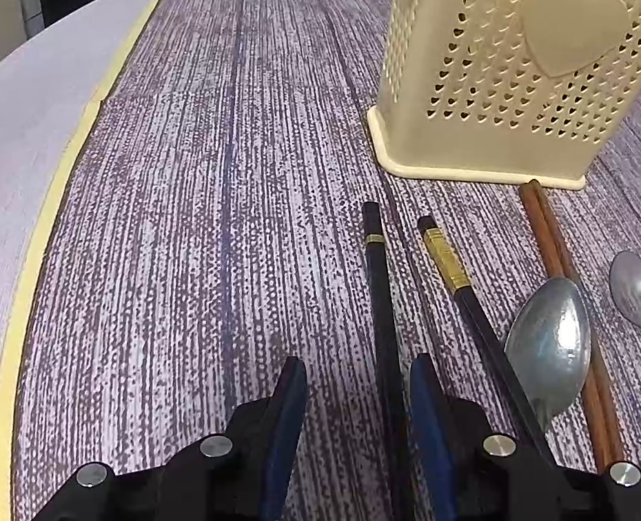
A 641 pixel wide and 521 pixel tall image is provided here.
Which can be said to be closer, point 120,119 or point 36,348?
point 36,348

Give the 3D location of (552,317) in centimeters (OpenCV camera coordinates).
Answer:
(8.6, 2.1, 13.9)

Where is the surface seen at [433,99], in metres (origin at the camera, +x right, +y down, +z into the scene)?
(0.050, -0.072, 0.175)

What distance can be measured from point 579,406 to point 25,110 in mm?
356

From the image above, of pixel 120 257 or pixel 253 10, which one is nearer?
pixel 120 257

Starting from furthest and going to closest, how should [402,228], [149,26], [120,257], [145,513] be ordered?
[149,26] > [402,228] > [120,257] > [145,513]

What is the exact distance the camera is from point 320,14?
33.0 centimetres

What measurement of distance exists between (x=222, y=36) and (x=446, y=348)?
0.282 metres

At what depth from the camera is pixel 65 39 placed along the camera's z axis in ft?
0.957

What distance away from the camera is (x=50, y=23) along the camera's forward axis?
0.682m

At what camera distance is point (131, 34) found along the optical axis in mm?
294

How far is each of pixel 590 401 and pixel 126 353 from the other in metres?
0.177

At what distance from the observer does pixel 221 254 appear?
169 millimetres

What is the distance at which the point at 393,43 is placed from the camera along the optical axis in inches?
7.29

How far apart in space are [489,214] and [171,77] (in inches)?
8.48

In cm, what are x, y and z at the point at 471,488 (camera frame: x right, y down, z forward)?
(2.6, 4.1, 6.4)

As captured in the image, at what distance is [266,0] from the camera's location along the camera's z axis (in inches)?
13.65

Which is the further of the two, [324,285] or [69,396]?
[324,285]

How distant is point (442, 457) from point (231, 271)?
11.3 cm

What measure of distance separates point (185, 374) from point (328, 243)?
0.078 metres

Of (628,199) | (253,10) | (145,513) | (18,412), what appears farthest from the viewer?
(253,10)

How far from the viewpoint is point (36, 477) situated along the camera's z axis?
0.349 feet

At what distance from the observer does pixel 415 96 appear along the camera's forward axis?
17.2cm
